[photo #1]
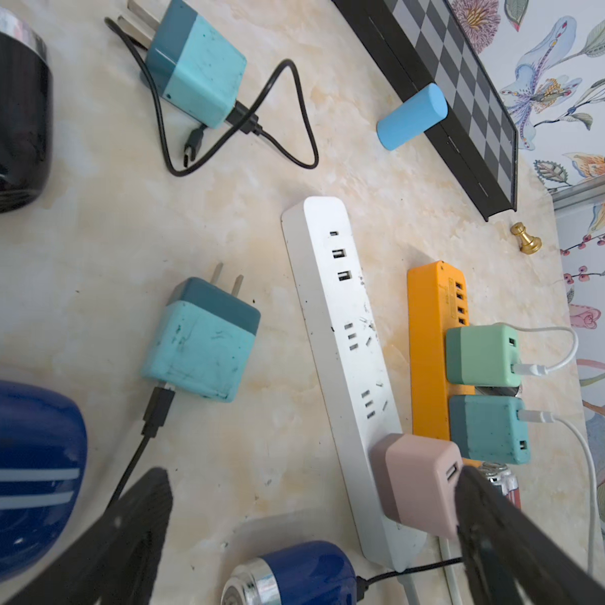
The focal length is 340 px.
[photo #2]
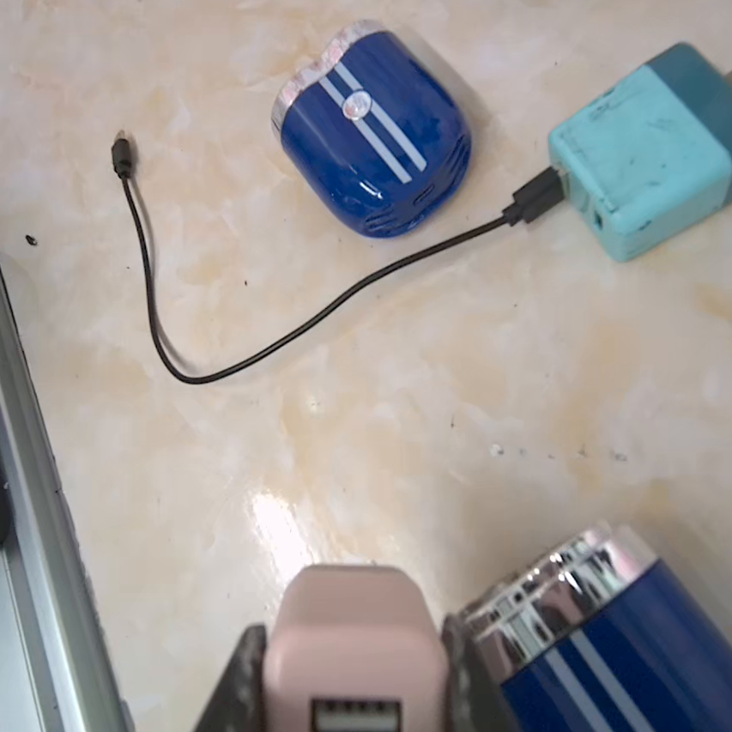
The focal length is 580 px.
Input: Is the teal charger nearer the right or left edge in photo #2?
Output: right
